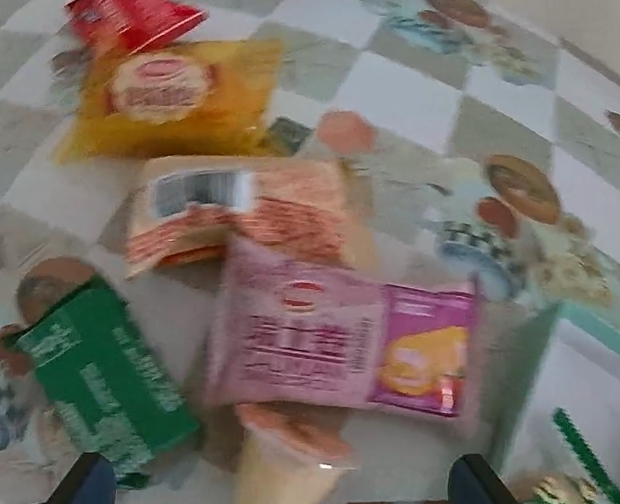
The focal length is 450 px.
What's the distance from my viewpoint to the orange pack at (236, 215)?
16.6 centimeters.
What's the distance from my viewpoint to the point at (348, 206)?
18.6 centimeters.
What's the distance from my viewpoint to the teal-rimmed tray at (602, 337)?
17.8 centimeters.
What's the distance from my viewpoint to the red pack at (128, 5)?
21.5 centimeters.
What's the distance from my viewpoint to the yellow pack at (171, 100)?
18.0 centimeters.
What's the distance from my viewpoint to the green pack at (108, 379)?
14.2 centimeters.
